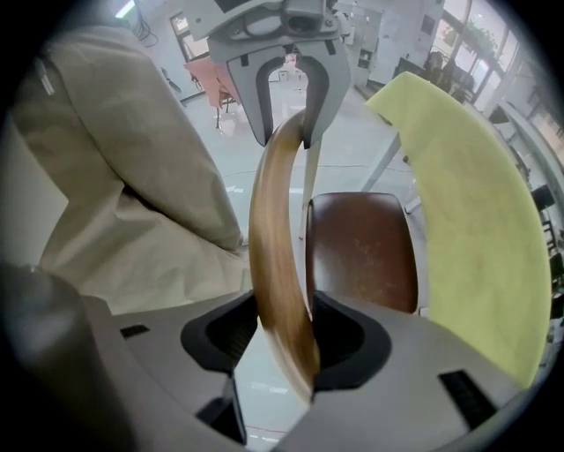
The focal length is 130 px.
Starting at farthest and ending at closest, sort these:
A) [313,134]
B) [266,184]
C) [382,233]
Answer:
1. [382,233]
2. [313,134]
3. [266,184]

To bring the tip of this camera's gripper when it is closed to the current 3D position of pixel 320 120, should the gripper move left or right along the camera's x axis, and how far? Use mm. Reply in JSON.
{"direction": "right", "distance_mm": 44}

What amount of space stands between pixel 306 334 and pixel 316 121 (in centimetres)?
18.4

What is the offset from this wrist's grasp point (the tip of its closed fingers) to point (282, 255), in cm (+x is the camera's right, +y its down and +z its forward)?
(0.6, -3.4, -2.0)

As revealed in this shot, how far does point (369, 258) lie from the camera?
32.0cm

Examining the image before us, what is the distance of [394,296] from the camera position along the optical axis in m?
0.273

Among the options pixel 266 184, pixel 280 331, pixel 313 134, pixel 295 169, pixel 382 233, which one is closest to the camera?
pixel 280 331

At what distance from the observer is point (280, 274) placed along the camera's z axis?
0.082 meters

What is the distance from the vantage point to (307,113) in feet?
0.367

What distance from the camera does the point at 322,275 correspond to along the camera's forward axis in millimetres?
319

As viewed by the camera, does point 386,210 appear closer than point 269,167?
No

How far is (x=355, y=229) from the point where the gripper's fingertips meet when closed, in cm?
32.8

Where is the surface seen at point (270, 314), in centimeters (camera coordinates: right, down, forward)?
(-0.9, 5.7, 7.8)

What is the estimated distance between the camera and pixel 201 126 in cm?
162.8

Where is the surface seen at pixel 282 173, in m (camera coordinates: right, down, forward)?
(-0.002, -0.043, 0.103)

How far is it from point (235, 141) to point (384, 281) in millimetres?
1735

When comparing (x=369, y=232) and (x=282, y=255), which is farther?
(x=369, y=232)

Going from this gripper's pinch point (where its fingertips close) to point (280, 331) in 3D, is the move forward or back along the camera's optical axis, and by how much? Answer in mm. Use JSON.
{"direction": "back", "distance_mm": 33}

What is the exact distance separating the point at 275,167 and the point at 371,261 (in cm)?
35.2

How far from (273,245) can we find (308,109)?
14.0 cm

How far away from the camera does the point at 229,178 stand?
113.1 centimetres

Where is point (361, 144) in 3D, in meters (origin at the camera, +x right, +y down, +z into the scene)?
(0.810, -0.865, 1.152)

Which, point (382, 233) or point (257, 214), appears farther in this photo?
point (382, 233)

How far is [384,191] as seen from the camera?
2.980ft

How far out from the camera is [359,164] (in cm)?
105.1

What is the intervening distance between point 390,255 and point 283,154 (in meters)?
0.392
